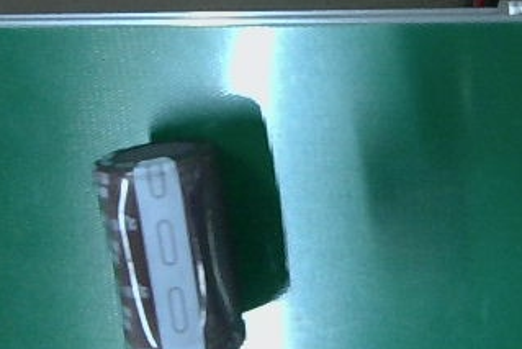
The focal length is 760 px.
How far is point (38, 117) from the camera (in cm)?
20.9
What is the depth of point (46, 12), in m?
0.281
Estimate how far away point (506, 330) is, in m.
0.184
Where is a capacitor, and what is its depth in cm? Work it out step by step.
Position in the image: (157, 187)
Edge pixels: (115, 269), (227, 247)
Size in pixels = √((227 − 115)² + (269 − 247)²) = 114 px
Physical size ≈ 2.7 cm
Depth = focal length × physical size ÷ size in pixels = 760 × 2.7 ÷ 114 = 18.0 cm
